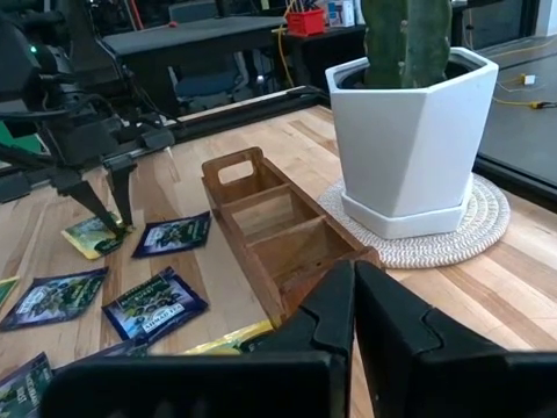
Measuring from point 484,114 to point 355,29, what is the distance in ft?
7.749

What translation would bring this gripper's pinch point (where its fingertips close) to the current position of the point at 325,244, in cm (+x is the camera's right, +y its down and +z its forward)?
(1.7, 1.1, 21.0)

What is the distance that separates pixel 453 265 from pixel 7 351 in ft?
1.204

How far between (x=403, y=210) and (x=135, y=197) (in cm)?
37.4

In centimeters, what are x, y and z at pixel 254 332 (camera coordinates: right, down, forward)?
(-1.6, 9.1, 27.9)

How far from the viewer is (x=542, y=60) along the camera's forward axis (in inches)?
152.84

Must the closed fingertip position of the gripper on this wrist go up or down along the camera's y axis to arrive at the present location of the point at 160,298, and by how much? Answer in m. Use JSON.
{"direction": "down", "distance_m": 0.058}

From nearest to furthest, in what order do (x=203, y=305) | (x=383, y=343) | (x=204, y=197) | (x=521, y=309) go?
1. (x=383, y=343)
2. (x=521, y=309)
3. (x=203, y=305)
4. (x=204, y=197)

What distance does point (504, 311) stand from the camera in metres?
0.247

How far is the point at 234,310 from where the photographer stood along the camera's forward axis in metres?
0.308

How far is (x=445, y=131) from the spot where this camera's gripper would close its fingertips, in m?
0.203

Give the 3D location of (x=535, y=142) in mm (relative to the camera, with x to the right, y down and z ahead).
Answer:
(1747, -456, 2345)

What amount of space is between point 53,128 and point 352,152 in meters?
0.272

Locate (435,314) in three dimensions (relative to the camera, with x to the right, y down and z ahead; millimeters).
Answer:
(30, 20, 67)

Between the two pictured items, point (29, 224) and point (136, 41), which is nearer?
point (29, 224)

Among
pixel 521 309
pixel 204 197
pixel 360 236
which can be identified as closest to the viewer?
pixel 521 309

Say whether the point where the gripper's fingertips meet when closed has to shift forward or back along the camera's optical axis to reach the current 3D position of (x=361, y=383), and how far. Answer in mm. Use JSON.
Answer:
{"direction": "forward", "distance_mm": 120}

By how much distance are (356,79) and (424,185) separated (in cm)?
11.9

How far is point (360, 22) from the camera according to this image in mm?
2353

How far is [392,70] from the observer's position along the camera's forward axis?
27.8cm

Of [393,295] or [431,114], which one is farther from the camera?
[431,114]

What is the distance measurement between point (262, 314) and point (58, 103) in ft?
0.864

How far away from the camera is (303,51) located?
2362mm

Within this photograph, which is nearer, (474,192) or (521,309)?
(521,309)

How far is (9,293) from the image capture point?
396 millimetres

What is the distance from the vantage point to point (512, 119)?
2721mm

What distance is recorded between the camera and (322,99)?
75.8cm
